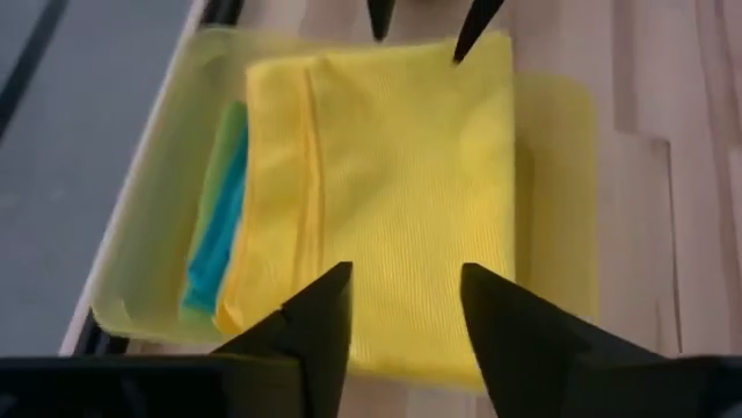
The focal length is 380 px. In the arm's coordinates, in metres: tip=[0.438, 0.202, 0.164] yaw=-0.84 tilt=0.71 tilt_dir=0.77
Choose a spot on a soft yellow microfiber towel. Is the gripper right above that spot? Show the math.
Soft yellow microfiber towel: at (383, 152)
Where the gripper would land: (400, 310)
Gap right in the picture ~ -0.008 m
Gap up in the picture ~ 0.087 m
Picture right, in the arm's axes = (cos(yaw), sin(yaw)) = (cos(-0.84), sin(-0.84)) = (0.667, -0.745)
Picture up, in the arm's axes = (-sin(yaw), cos(yaw)) = (0.745, 0.667)
Move = gap right * picture right + gap up * picture up = -0.008 * (0.667, -0.745) + 0.087 * (0.745, 0.667) = (0.059, 0.064) m
Target = tip + move = (0.438, 0.202) + (0.059, 0.064) = (0.497, 0.266) m
Length of the move = sqrt(0.059**2 + 0.064**2) = 0.087 m
Lined up (within 0.02 m)? 0.087 >= 0.02, so no
